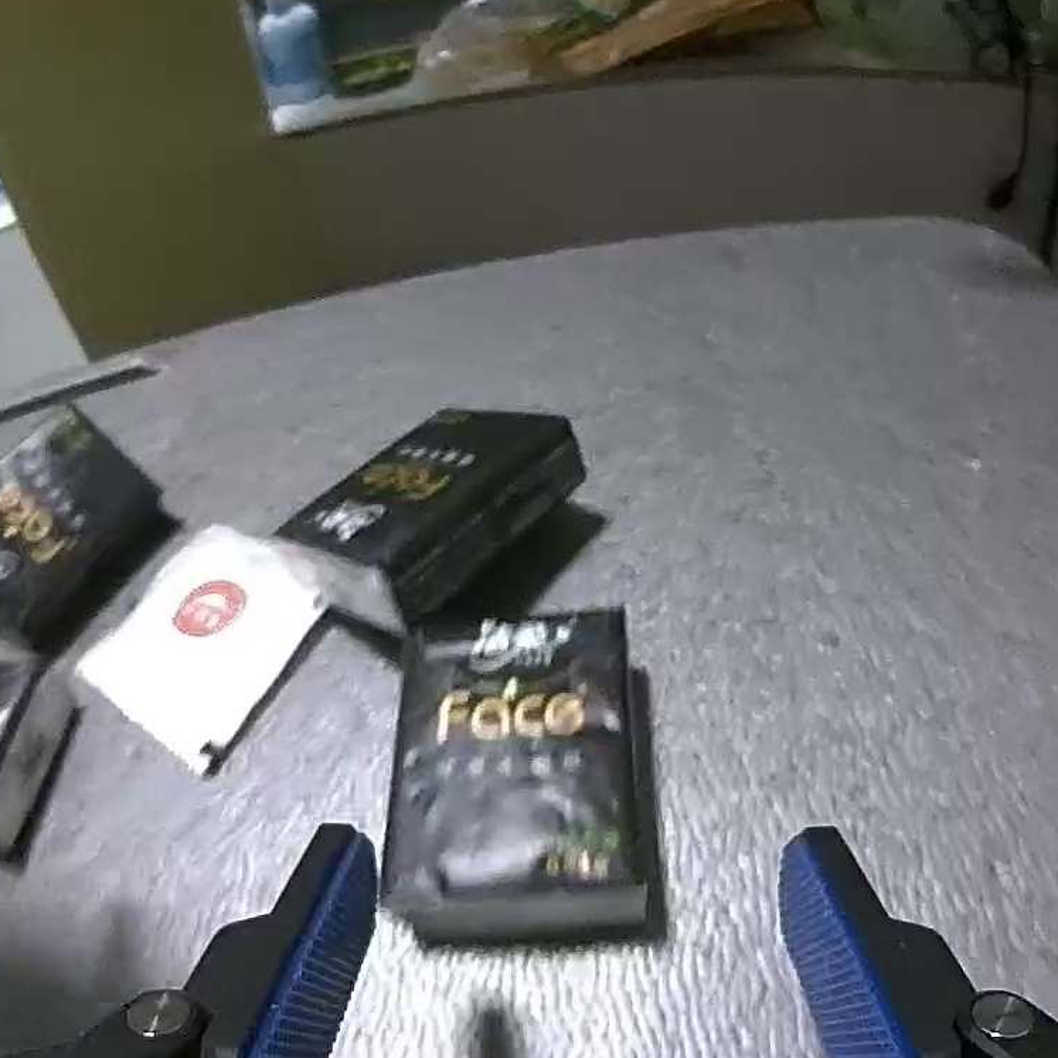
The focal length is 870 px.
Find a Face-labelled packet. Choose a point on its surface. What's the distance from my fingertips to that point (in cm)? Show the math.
Where the fingertips would meet: at (573, 850), depth ≈ 12.9 cm
Face-labelled packet: at (526, 772), depth ≈ 14.3 cm
Forward = object depth − fingertip depth = 14.3 − 12.9 = 1.4 cm
Right of the fingertips ≈ -0.8 cm
Down from the fingertips ≈ -0.9 cm
Total distance = √(forward² + right² + down²) = √(1.4² + (-0.8)² + (-0.9)²) = 1.8 cm
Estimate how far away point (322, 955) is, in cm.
9.1
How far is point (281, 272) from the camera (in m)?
0.70
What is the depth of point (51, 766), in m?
0.18
